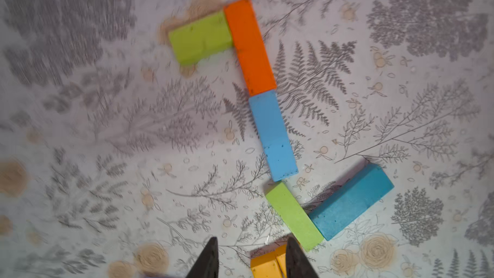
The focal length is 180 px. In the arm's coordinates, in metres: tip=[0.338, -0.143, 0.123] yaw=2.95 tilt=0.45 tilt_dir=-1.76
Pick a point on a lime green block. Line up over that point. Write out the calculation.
Lime green block: pixel (280, 197)
Spot straight below the gripper: (254, 186)
Offset right in the image ≈ 0.027 m
Offset up in the image ≈ -0.008 m
Image right, in the arm's axes = (cos(yaw), sin(yaw)) = (cos(2.95), sin(2.95)) = (-0.982, 0.190)
Image up, in the arm's axes = (-sin(yaw), cos(yaw)) = (-0.190, -0.982)
Move = offset right × image right + offset up × image up = 0.027 × (-0.982, 0.190) + (-0.008) × (-0.190, -0.982) = (-0.025, 0.013) m
Goal = tip + move = (0.338, -0.143) + (-0.025, 0.013) = (0.313, -0.130) m
Distance to move = √((-0.025)² + 0.013²) = 0.028 m
Lined up to begin with (within 0.02 m)? 0.028 ≥ 0.02, so no
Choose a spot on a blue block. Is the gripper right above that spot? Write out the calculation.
Blue block: pixel (270, 126)
Spot straight below the gripper: (254, 186)
Offset right in the image ≈ 0.018 m
Offset up in the image ≈ 0.061 m
Image right, in the arm's axes = (cos(yaw), sin(yaw)) = (cos(2.95), sin(2.95)) = (-0.982, 0.190)
Image up, in the arm's axes = (-sin(yaw), cos(yaw)) = (-0.190, -0.982)
Move = offset right × image right + offset up × image up = 0.018 × (-0.982, 0.190) + 0.061 × (-0.190, -0.982) = (-0.029, -0.056) m
Goal = tip + move = (0.338, -0.143) + (-0.029, -0.056) = (0.309, -0.199) m
Distance to move = √((-0.029)² + (-0.056)²) = 0.063 m
Lined up (within 0.02 m)? 0.063 ≥ 0.02, so no
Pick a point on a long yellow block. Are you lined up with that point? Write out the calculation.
Long yellow block: pixel (263, 265)
Spot straight below the gripper: (254, 186)
Offset right in the image ≈ 0.010 m
Offset up in the image ≈ -0.078 m
Image right, in the arm's axes = (cos(yaw), sin(yaw)) = (cos(2.95), sin(2.95)) = (-0.982, 0.190)
Image up, in the arm's axes = (-sin(yaw), cos(yaw)) = (-0.190, -0.982)
Move = offset right × image right + offset up × image up = 0.010 × (-0.982, 0.190) + (-0.078) × (-0.190, -0.982) = (0.005, 0.078) m
Goal = tip + move = (0.338, -0.143) + (0.005, 0.078) = (0.343, -0.065) m
Distance to move = √(0.005² + 0.078²) = 0.078 m
Lined up (within 0.02 m)? 0.078 ≥ 0.02, so no
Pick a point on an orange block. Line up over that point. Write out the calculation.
Orange block: pixel (240, 14)
Spot straight below the gripper: (254, 186)
Offset right in the image ≈ -0.013 m
Offset up in the image ≈ 0.168 m
Image right, in the arm's axes = (cos(yaw), sin(yaw)) = (cos(2.95), sin(2.95)) = (-0.982, 0.190)
Image up, in the arm's axes = (-sin(yaw), cos(yaw)) = (-0.190, -0.982)
Move = offset right × image right + offset up × image up = -0.013 × (-0.982, 0.190) + 0.168 × (-0.190, -0.982) = (-0.019, -0.167) m
Goal = tip + move = (0.338, -0.143) + (-0.019, -0.167) = (0.319, -0.310) m
Distance to move = √((-0.019)² + (-0.167)²) = 0.168 m
Lined up to begin with (within 0.02 m)? 0.168 ≥ 0.02, so no
